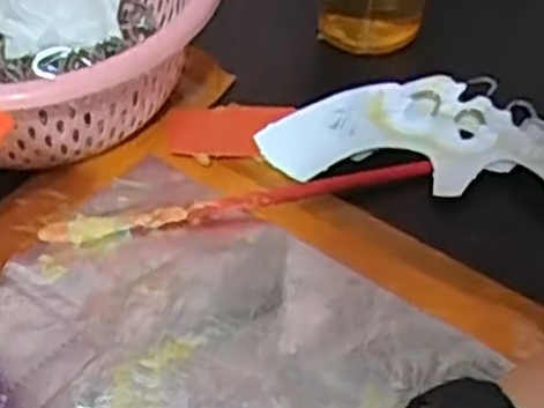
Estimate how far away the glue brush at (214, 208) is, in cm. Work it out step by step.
Edges: (37, 237), (431, 174)
Physical span across the line of sight ≈ 21.9 cm
Span in pixels = sqrt((431 - 37)^2 + (237 - 174)^2) = 399 px
Focal length ≈ 840 px
Distance from the camera = focal length * physical span / span in pixels = 840 * 21.9 / 399 = 46.1 cm
